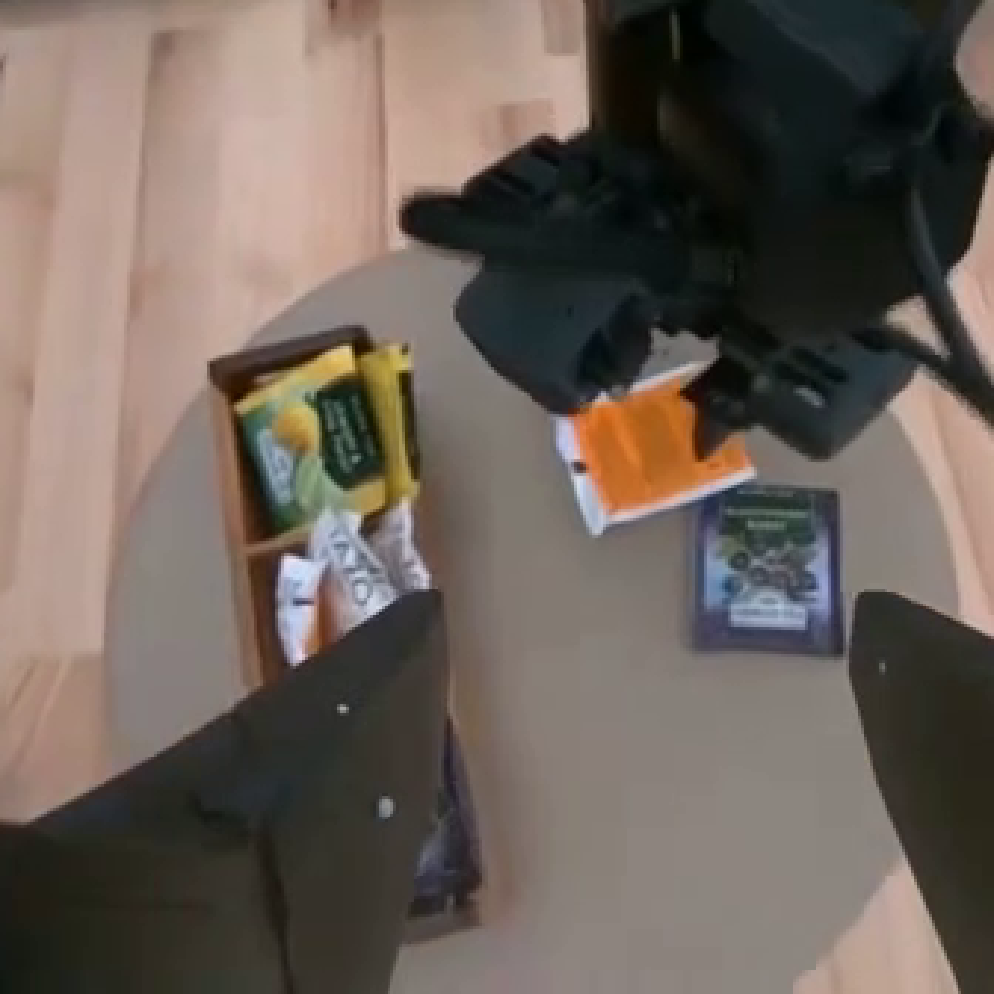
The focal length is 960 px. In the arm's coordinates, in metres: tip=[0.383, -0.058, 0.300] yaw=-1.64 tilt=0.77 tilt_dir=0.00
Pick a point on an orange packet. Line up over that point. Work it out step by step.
Orange packet: pixel (643, 474)
Spot straight below the gripper: (649, 806)
Offset right in the image ≈ 0.001 m
Offset up in the image ≈ 0.142 m
Image right, in the arm's axes = (cos(yaw), sin(yaw)) = (cos(-1.64), sin(-1.64)) = (-0.069, -0.998)
Image up, in the arm's axes = (-sin(yaw), cos(yaw)) = (0.998, -0.069)
Move = offset right × image right + offset up × image up = 0.001 × (-0.069, -0.998) + 0.142 × (0.998, -0.069) = (0.142, -0.011) m
Goal = tip + move = (0.383, -0.058) + (0.142, -0.011) = (0.525, -0.069) m
Distance to move = √(0.142² + (-0.011)²) = 0.142 m
Lined up already (within 0.02 m)? 0.142 ≥ 0.02, so no
